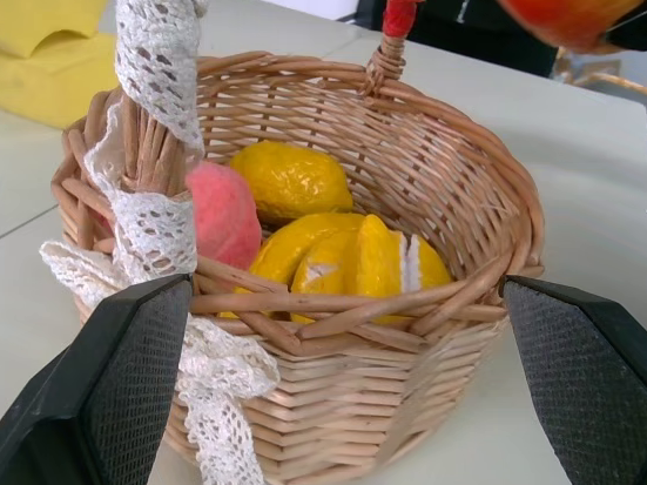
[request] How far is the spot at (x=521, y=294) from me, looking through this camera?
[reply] about 9.9cm
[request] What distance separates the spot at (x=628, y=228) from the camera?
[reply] about 39.5cm
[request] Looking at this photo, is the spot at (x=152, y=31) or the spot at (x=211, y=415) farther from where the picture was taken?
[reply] the spot at (x=211, y=415)
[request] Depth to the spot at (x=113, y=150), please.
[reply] about 11.4cm
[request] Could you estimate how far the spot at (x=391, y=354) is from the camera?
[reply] about 13.3cm
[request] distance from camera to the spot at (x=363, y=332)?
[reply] about 12.3cm
